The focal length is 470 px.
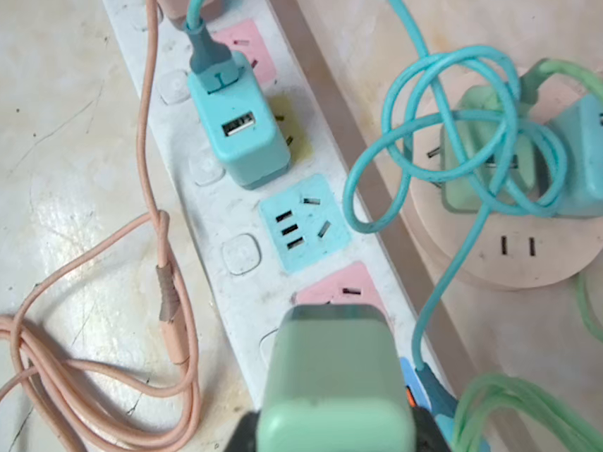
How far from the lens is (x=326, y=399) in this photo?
8.0 cm

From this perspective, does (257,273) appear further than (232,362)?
No

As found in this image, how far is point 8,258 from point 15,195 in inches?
1.21

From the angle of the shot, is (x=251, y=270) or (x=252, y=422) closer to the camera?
(x=252, y=422)

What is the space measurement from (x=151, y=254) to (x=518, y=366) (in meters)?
0.189

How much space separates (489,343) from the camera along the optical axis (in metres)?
0.234

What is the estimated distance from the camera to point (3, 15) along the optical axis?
0.277 meters

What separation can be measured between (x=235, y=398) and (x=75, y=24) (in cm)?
21.2

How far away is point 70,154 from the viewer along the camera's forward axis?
0.263 meters

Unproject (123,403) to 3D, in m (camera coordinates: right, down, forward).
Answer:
(-0.084, 0.077, 0.245)

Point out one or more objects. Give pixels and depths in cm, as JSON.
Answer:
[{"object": "mint green cube charger", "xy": [331, 391], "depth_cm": 8.2}, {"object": "round peach outlet puck", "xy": [513, 247], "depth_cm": 21.0}, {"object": "pink square socket", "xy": [340, 287], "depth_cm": 21.3}]

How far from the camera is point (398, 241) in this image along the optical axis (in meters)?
0.243

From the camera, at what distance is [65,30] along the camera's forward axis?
272mm

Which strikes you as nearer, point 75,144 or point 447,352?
point 447,352

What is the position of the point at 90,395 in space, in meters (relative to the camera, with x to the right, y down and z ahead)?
(-0.100, 0.074, 0.247)

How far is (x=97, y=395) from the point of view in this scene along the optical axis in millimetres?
247

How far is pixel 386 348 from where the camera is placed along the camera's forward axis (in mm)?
96

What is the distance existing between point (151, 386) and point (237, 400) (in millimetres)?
42
